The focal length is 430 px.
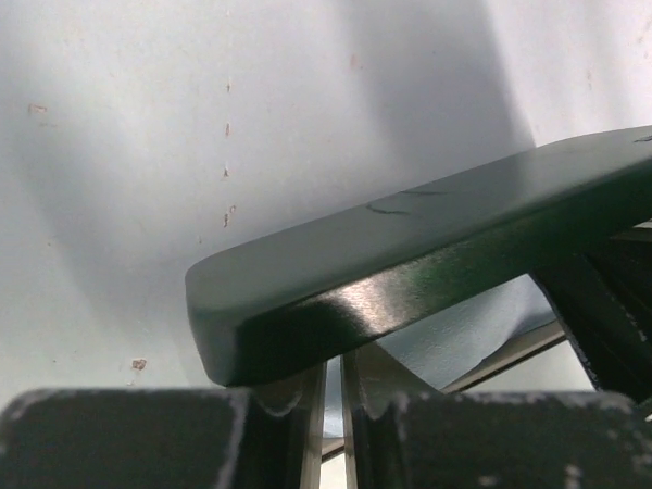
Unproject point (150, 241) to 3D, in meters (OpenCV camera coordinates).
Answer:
(-0.059, -0.001, 0.143)

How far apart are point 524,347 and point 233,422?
7.02 inches

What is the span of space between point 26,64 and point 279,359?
12.5 cm

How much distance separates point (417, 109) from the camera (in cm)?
17.0

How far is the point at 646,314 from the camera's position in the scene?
13.1 centimetres

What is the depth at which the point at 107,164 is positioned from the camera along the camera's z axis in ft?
0.455

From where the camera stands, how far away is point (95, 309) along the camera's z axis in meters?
0.139

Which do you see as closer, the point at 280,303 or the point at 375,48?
the point at 280,303

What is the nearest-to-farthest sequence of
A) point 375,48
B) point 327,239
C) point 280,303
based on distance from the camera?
1. point 280,303
2. point 327,239
3. point 375,48

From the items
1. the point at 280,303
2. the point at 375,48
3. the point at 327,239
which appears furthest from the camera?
the point at 375,48

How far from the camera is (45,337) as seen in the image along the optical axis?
0.443ft

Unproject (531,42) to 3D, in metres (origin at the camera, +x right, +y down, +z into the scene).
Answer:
(0.091, -0.089, 0.186)

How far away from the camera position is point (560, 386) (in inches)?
7.76

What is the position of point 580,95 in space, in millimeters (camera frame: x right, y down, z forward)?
(119, -70, 195)

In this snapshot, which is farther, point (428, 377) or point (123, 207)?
point (428, 377)

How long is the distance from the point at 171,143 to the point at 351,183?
65 mm

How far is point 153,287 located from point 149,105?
2.37 inches

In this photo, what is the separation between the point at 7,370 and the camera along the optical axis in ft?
0.435

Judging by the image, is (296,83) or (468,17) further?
(468,17)

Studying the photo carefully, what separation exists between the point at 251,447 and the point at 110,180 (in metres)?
0.123

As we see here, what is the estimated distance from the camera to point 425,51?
171 millimetres

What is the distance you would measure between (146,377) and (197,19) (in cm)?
12.3

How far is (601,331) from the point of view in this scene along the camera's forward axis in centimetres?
14.4
